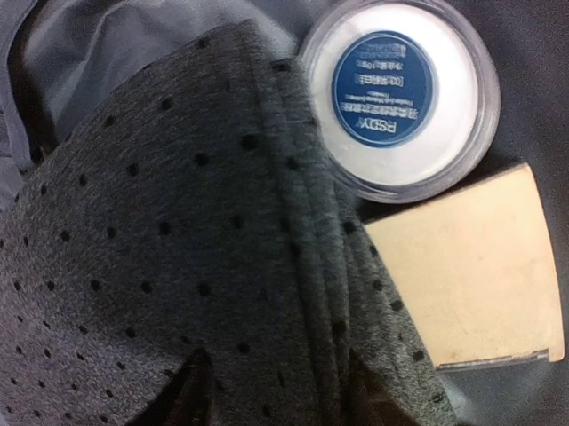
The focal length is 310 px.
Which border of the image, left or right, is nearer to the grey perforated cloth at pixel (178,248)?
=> Left
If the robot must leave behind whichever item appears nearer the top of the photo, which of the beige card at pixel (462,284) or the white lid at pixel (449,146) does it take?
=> The beige card
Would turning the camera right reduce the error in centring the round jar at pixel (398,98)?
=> Yes
